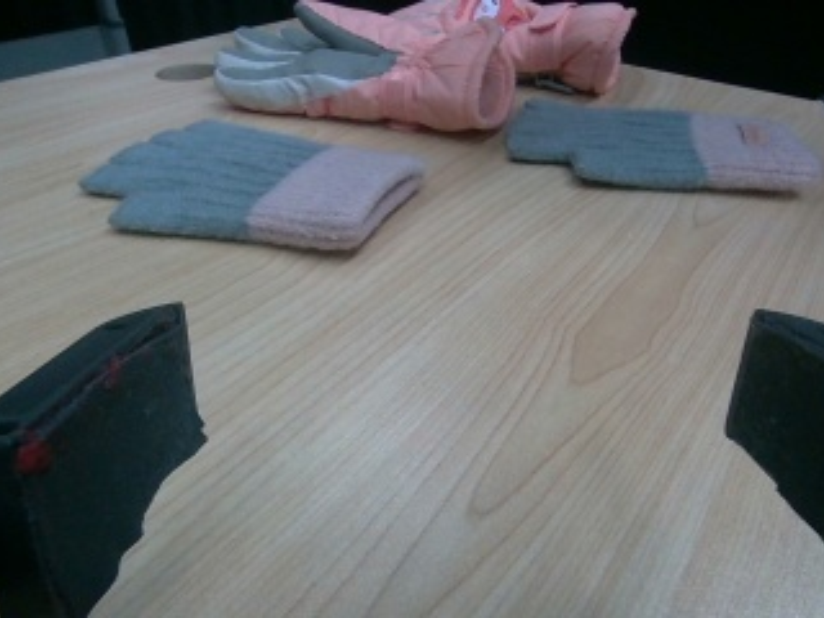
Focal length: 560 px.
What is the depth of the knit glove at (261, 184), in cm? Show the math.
Actual size ≈ 15.6 cm
Endpoints: (100, 169), (405, 199)
Apparent size = sqrt((405 - 100)^2 + (199 - 169)^2) = 306 px
Distance from the camera = focal length * actual size / apparent size = 560 * 15.6 / 306 = 28.5 cm
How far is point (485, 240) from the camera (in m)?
0.25
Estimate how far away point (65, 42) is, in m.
1.44
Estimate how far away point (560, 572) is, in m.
0.13
